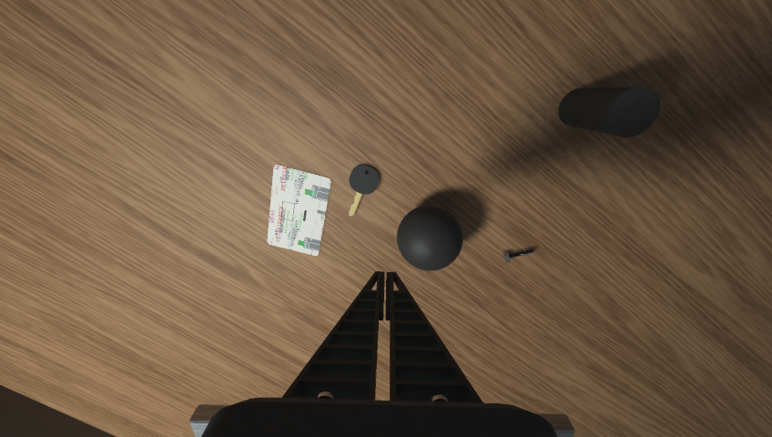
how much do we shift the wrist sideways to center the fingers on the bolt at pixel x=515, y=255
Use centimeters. 12.3 centimeters right, roughly.
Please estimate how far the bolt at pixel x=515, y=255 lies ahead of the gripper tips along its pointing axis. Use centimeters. Around 9.7 centimeters to go.
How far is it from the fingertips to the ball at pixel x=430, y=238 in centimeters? Around 6.4 centimeters, I'd say.
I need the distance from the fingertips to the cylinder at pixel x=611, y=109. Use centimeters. Around 16.6 centimeters to the cylinder at pixel x=611, y=109.
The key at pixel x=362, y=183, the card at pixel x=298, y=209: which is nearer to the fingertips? The answer is the key.
